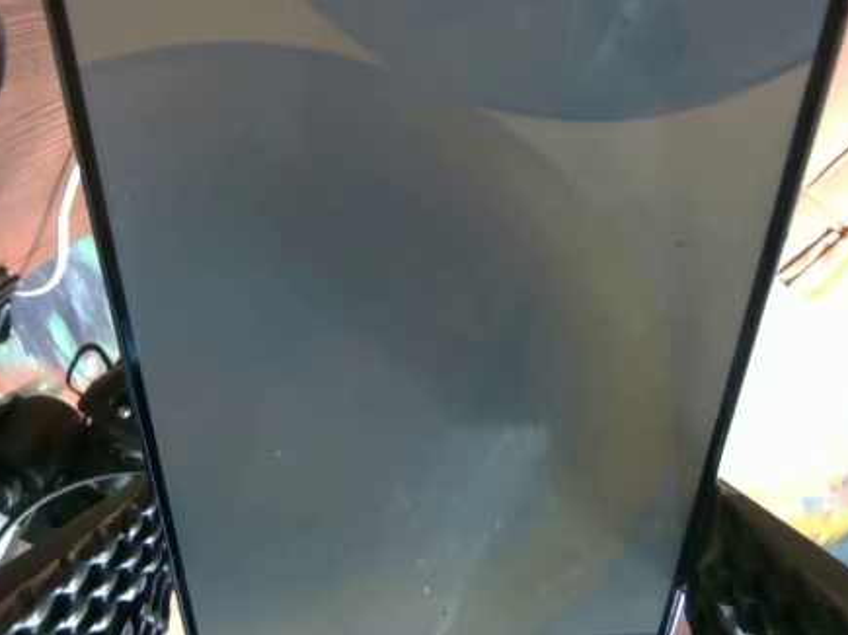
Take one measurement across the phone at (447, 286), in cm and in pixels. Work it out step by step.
Physical span ≈ 7.6 cm
Edges: (108, 286), (769, 286)
Apparent span = 769 - 108 = 661 px
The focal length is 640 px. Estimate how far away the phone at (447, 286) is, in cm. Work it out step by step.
Depth = focal length · physical span / apparent span = 640 · 7.6 / 661 = 7.4 cm
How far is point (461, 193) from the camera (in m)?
0.070
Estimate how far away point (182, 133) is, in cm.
6.8
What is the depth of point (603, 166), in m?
0.067
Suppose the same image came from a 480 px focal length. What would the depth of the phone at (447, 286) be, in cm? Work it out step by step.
Depth = focal length · physical span / apparent span = 480 · 7.6 / 661 = 5.5 cm
